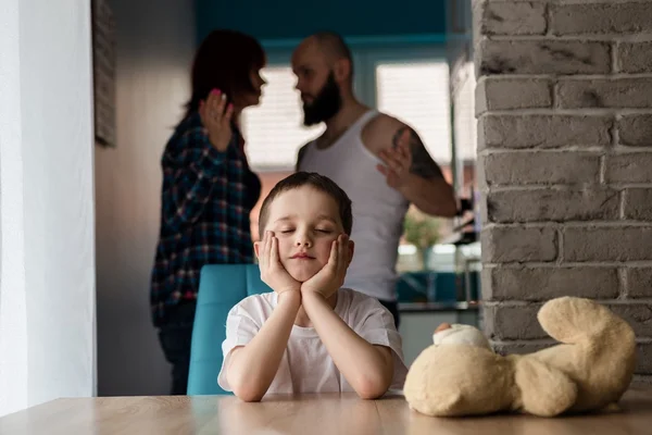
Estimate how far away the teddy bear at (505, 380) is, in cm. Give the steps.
Edges: (411, 364), (635, 364)
Real size ≈ 24.6 cm
Apparent size = 635 − 411 = 224 px
Focal length ≈ 920 px
Distance = focal length × real size ÷ apparent size = 920 × 24.6 ÷ 224 = 101.0 cm
